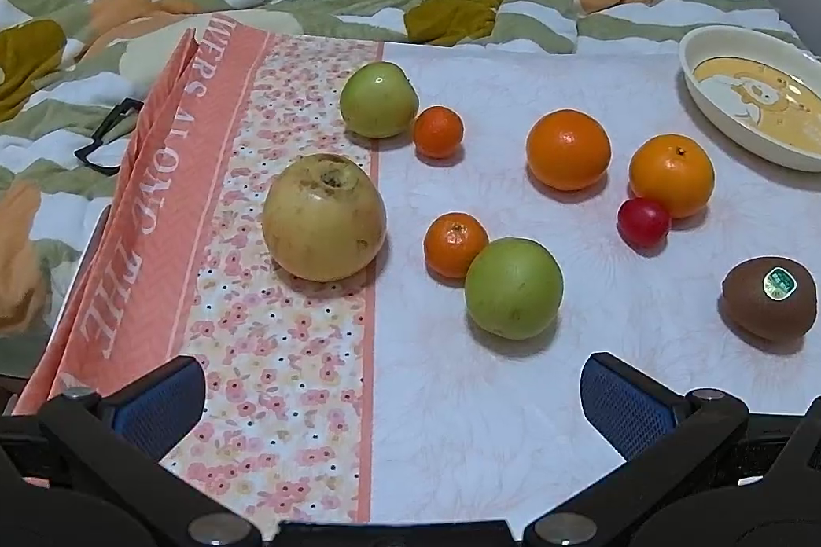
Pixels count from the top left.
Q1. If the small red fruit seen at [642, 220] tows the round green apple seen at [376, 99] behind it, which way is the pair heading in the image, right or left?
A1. Right

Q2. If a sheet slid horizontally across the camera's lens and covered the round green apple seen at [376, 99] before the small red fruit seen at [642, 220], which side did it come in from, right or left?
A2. Left

